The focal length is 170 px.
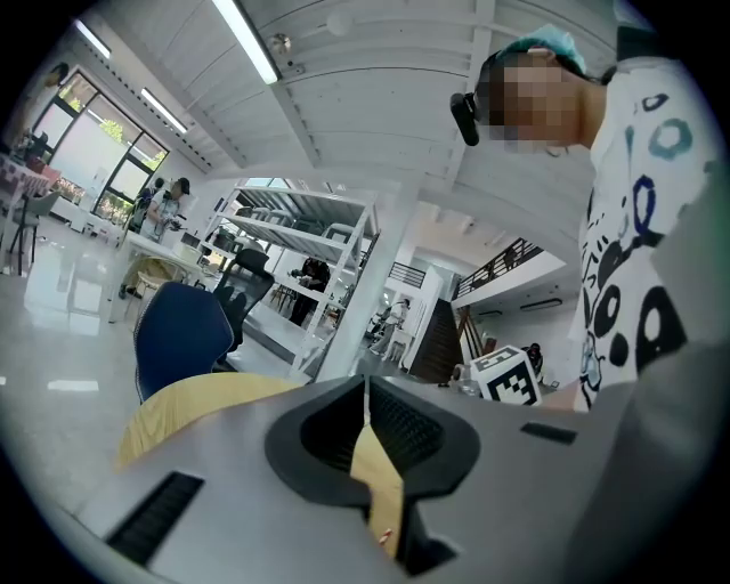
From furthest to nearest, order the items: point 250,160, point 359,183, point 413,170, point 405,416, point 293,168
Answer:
point 250,160 → point 293,168 → point 359,183 → point 413,170 → point 405,416

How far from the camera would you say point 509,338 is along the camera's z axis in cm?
381.0

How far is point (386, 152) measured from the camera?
5.897ft

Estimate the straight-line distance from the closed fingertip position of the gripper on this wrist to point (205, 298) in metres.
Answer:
0.912

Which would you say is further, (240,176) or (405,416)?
(240,176)

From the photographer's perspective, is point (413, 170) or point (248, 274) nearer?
point (248, 274)

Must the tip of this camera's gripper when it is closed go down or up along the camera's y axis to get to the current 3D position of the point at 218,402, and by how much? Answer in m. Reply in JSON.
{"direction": "down", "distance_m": 0.194}

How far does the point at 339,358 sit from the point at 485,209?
235.2cm

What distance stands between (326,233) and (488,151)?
183.1cm

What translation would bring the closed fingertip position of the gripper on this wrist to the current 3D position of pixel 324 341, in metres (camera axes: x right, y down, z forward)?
(-0.392, 0.427, 1.488)

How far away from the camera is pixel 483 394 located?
15.0cm

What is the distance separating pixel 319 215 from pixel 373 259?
839 millimetres

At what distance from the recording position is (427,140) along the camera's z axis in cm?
144.3

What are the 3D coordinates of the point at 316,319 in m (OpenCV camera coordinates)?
(-0.343, 0.202, 1.198)

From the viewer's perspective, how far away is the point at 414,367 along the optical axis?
3.291 meters

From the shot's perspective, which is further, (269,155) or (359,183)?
(269,155)

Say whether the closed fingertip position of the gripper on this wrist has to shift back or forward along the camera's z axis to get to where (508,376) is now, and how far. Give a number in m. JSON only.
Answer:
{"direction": "forward", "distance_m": 0.029}

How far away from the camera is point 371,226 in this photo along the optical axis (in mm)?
1684

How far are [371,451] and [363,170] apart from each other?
2696 mm

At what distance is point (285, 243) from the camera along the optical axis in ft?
6.370

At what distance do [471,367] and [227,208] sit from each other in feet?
22.262

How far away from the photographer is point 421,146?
1541 mm

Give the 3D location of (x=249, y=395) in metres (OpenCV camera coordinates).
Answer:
(-0.300, 0.270, 0.360)

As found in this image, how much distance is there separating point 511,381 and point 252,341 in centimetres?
249.7

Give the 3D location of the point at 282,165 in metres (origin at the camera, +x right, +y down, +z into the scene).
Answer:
(-1.439, -2.210, 2.456)

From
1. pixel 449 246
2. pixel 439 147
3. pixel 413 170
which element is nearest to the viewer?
pixel 439 147

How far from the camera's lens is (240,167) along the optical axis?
2645 mm
